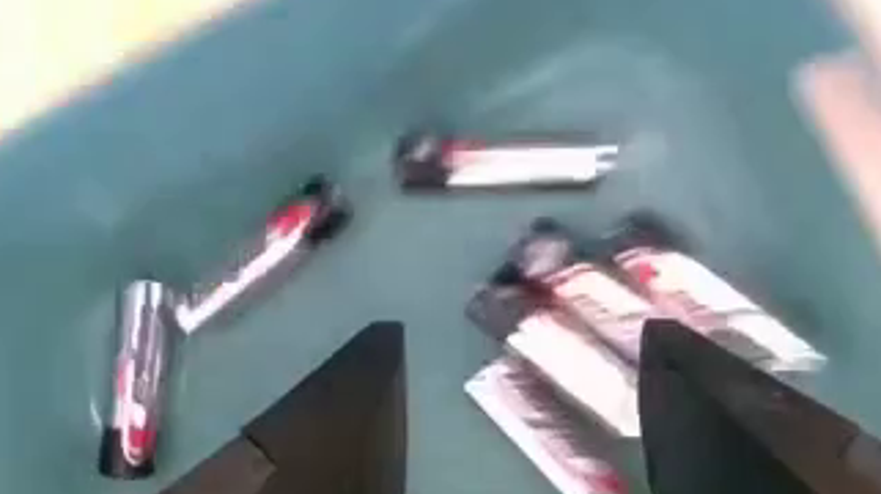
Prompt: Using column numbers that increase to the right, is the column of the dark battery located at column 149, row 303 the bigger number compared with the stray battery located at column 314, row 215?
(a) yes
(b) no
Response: (b)

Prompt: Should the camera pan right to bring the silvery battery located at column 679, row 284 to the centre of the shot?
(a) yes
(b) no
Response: (a)

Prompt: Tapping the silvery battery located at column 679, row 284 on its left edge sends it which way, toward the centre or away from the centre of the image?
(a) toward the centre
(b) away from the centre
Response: (b)

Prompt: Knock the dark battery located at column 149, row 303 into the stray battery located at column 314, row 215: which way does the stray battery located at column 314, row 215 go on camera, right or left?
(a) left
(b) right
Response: (b)

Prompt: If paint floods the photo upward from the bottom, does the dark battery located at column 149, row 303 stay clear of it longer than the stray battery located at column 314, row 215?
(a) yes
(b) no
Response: (b)

